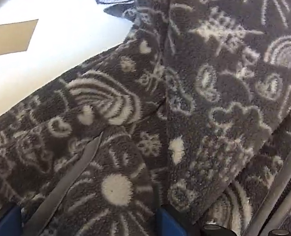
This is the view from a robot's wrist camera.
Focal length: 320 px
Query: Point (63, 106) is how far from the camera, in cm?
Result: 16.6
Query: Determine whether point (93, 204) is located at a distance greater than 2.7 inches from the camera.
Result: Yep
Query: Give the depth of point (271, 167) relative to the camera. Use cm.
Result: 16.0
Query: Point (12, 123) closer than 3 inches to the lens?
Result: Nope
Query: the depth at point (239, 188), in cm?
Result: 15.4
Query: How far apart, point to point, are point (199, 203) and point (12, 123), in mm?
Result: 107
